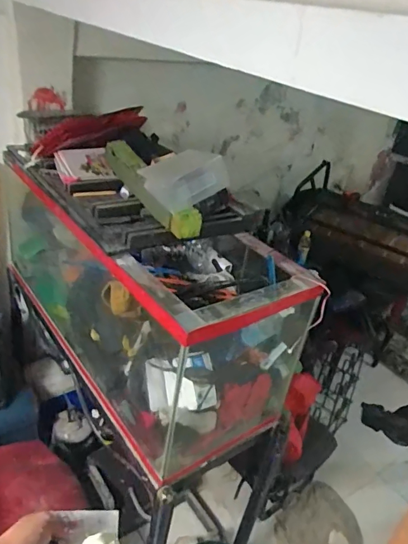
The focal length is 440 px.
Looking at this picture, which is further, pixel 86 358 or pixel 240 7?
pixel 86 358

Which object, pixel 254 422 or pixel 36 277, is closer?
pixel 254 422

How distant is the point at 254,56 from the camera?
834mm

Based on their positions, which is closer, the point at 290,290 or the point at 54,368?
the point at 290,290

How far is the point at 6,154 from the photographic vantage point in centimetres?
204.3

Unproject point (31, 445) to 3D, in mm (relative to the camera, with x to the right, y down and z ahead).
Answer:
(-755, 763, 1908)

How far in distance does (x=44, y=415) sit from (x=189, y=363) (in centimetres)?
164.9

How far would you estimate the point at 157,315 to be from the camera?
1.001m

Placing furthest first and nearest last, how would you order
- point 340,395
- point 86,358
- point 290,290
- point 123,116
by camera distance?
point 340,395 → point 123,116 → point 86,358 → point 290,290

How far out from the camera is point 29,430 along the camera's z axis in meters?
2.072

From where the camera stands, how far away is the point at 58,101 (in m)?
2.005

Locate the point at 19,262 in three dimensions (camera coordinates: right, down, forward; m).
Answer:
(-0.972, -0.051, 2.295)

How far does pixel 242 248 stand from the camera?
148.8 cm

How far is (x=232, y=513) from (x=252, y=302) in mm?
1494

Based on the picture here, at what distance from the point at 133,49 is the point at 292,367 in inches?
69.08

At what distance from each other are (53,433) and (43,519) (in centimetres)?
186.9

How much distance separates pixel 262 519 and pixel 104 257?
1653 mm

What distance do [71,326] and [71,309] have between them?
81 millimetres

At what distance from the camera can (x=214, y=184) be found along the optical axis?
1.239 metres

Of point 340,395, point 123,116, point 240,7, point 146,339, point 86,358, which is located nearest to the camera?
point 240,7

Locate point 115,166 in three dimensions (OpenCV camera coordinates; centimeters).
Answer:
(-33.6, -40.4, 167.3)

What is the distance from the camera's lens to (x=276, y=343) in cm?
126.0

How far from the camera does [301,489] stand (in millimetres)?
2303
